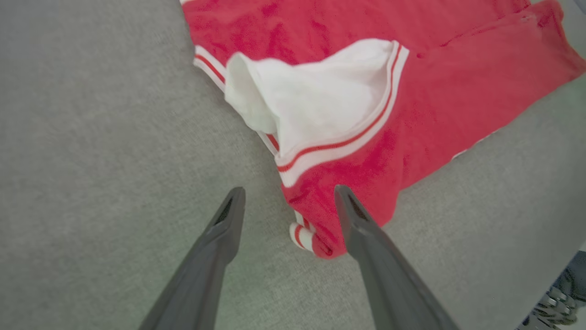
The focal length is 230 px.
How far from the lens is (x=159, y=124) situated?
159 millimetres

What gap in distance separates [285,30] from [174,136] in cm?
12.2

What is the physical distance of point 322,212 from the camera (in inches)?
5.41

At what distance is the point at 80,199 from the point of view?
0.457 feet

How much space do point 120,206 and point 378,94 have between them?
0.624ft

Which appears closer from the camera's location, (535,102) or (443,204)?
(443,204)

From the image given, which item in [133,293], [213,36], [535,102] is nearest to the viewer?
[133,293]

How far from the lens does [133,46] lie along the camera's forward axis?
17.4 centimetres

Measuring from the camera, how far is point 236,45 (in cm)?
17.4

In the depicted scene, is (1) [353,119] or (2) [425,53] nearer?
(1) [353,119]

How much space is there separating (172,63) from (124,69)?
3.5 cm

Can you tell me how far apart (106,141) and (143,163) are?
3.0 cm

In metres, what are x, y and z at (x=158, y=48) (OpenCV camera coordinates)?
(-0.106, -0.086, 0.177)

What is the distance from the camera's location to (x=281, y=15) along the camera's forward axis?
0.628 ft

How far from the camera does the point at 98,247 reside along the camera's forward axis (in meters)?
0.134

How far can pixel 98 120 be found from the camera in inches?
6.06

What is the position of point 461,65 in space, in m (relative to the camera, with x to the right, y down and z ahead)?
(0.157, -0.084, 0.204)

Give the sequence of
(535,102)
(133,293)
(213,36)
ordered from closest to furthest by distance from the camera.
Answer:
(133,293) → (213,36) → (535,102)

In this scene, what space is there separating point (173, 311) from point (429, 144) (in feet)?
0.617

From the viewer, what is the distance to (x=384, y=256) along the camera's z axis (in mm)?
67

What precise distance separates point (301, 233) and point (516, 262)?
0.224 metres

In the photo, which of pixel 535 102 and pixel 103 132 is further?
pixel 535 102

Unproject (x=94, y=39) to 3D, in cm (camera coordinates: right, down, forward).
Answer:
(-15.7, -9.3, 17.2)
